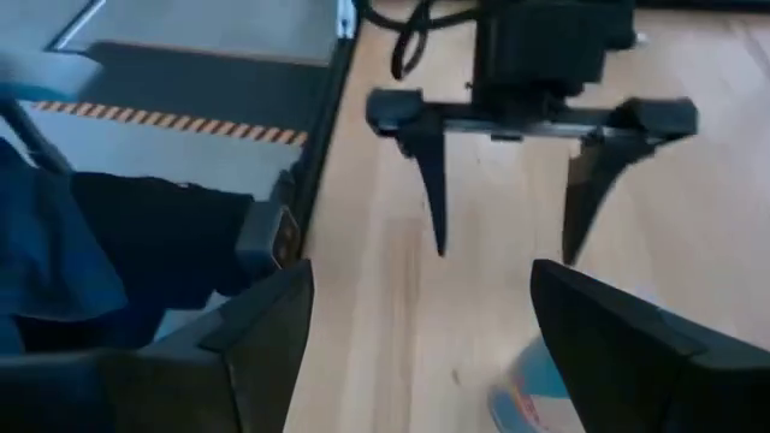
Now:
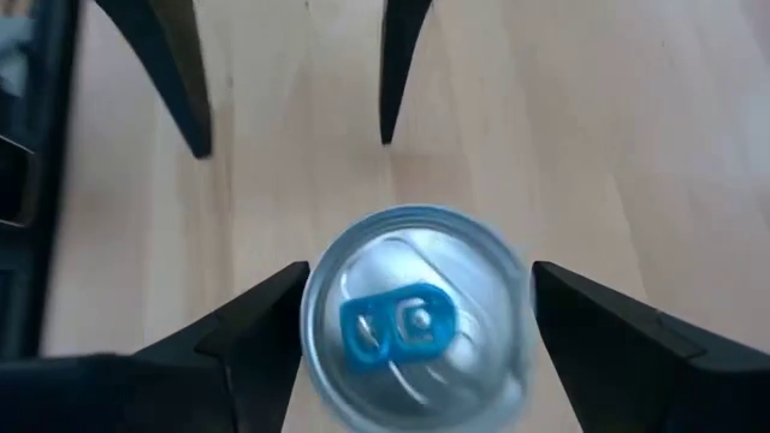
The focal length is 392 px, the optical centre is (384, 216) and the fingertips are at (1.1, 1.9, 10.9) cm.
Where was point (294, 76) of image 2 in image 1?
[467, 210]
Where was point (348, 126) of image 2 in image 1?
[504, 259]
